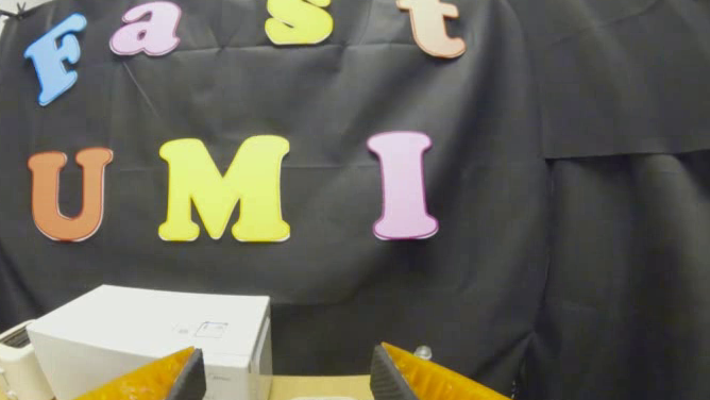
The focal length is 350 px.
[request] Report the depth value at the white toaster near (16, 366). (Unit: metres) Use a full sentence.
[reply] The camera depth at the white toaster near (16, 366) is 0.318 m.
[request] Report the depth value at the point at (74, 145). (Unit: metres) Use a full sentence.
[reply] The camera depth at the point at (74, 145) is 0.753 m.
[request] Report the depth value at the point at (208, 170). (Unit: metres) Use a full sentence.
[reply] The camera depth at the point at (208, 170) is 0.832 m.
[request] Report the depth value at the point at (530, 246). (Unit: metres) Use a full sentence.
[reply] The camera depth at the point at (530, 246) is 0.861 m.
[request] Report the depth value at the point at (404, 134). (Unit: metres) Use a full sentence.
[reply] The camera depth at the point at (404, 134) is 0.877 m.
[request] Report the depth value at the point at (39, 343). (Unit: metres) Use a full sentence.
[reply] The camera depth at the point at (39, 343) is 0.345 m.
